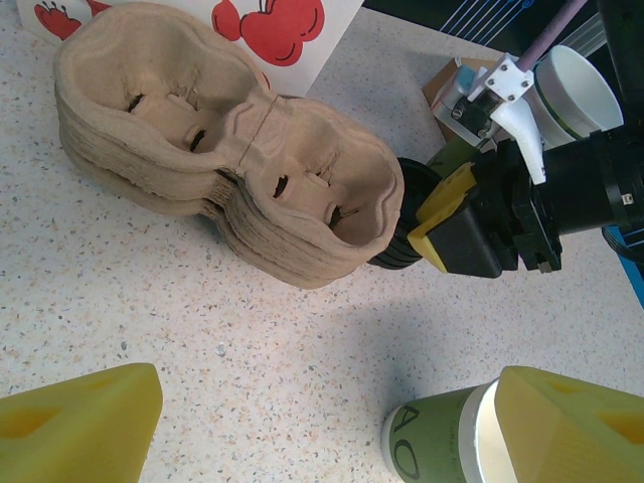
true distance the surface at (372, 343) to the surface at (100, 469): 29 cm
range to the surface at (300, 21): 24 cm
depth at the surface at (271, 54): 26 cm
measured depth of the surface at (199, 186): 23 cm
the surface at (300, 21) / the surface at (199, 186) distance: 12 cm
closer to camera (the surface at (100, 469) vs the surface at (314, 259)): the surface at (100, 469)
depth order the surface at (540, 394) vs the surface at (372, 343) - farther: the surface at (372, 343)
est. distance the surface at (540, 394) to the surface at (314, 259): 17 cm
